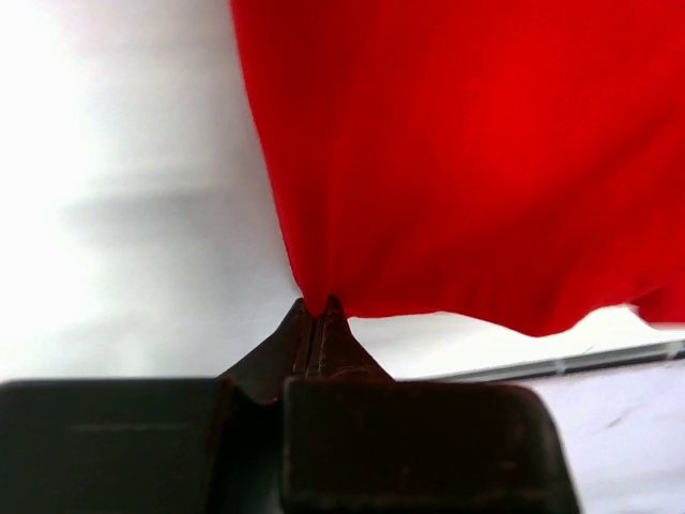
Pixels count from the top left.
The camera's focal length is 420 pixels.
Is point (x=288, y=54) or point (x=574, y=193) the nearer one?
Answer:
point (x=288, y=54)
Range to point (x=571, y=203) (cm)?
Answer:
14.0
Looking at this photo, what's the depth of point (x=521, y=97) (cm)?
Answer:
11.4
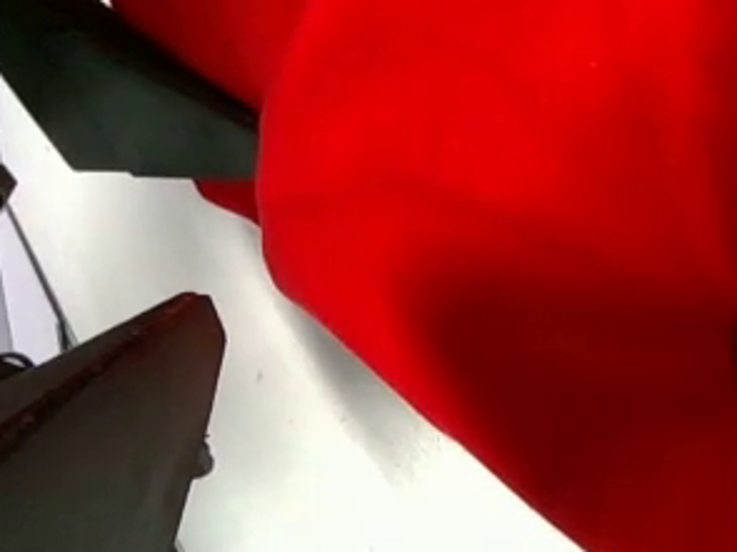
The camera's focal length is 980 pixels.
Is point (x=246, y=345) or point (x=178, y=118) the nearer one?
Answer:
point (x=178, y=118)
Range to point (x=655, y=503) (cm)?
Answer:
16.3
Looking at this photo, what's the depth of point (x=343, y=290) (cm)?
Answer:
21.1
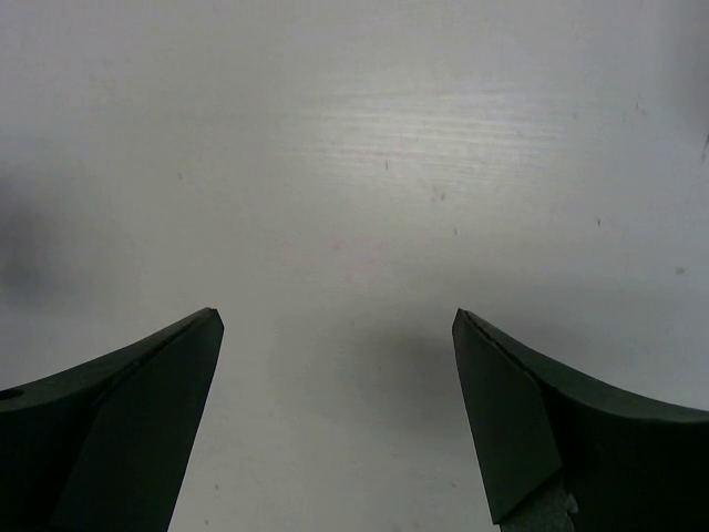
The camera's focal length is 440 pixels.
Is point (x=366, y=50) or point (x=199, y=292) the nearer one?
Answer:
point (x=366, y=50)
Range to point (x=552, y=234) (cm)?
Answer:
25.8
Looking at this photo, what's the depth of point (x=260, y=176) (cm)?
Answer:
29.8
